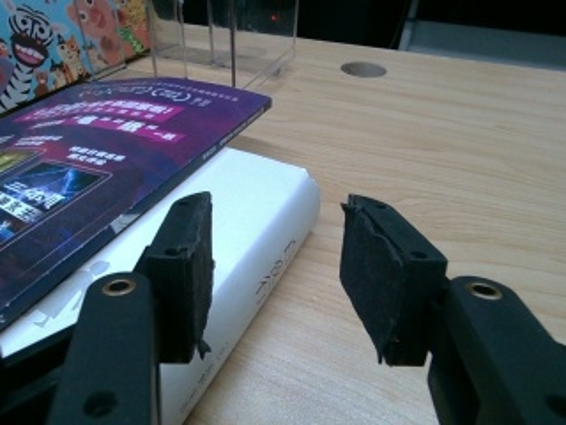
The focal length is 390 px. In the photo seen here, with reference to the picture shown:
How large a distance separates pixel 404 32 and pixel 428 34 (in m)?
0.105

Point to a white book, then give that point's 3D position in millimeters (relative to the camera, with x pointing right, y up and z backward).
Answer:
(262, 222), at (-9, -4, -169)

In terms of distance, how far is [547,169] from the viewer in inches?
11.38

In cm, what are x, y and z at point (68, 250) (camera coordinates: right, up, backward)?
(-8.0, -1.4, -13.6)

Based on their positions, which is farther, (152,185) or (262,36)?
(262,36)

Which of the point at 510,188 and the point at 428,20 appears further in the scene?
the point at 428,20

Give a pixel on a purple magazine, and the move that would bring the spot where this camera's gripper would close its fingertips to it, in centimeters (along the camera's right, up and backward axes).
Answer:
(50, 169), offset (-11.2, 2.8, -6.5)

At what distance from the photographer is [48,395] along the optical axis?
0.057 metres

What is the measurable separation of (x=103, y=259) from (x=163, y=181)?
1.84 inches

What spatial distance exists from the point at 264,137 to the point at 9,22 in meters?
0.242

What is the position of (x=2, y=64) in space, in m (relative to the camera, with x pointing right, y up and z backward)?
(-0.239, 0.127, -0.305)

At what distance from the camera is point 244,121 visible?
228 millimetres

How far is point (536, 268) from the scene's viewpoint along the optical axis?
0.212 m

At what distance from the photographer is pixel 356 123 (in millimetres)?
332

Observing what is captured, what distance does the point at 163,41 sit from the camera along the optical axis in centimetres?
33.0

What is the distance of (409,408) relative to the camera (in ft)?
0.491

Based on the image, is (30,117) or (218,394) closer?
(218,394)

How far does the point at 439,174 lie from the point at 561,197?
0.073 meters

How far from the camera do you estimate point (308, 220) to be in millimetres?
200
